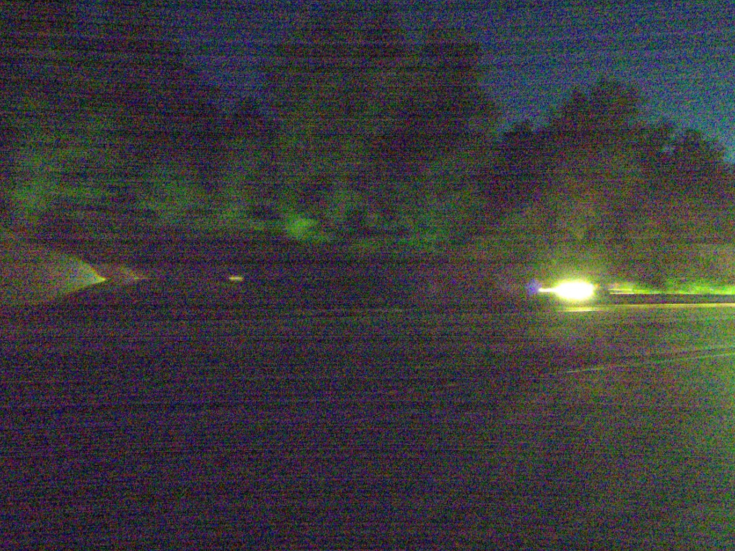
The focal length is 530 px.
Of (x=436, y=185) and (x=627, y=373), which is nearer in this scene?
(x=627, y=373)

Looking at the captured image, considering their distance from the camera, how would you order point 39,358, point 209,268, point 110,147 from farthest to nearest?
point 110,147
point 209,268
point 39,358

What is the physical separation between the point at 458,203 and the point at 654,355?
85.1 ft

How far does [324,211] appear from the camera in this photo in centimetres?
3249

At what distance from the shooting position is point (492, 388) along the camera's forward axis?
24.3 feet

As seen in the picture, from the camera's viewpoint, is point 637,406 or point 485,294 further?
point 485,294

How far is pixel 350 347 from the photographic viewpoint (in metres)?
8.29

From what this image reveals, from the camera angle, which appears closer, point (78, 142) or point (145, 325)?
point (145, 325)

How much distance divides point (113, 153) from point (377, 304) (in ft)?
67.1

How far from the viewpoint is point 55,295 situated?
719cm

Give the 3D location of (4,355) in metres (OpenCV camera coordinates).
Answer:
(-4.18, 0.89, 5.98)

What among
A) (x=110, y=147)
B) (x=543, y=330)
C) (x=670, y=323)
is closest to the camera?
(x=543, y=330)

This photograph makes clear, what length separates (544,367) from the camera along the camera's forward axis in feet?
30.5

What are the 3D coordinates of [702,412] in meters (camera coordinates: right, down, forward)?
(4.00, 1.58, 6.38)

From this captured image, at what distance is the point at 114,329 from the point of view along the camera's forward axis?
20.8ft

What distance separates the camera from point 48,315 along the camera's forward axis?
6.68 m

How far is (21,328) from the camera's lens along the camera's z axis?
585 centimetres

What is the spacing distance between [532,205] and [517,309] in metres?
29.7

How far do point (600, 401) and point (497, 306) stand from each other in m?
3.70

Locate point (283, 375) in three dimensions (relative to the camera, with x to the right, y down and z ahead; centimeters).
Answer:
(-116, 133, 729)

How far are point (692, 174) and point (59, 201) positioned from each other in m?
76.7

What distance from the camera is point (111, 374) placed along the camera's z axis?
6.23m

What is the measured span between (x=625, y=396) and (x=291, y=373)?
4.54m
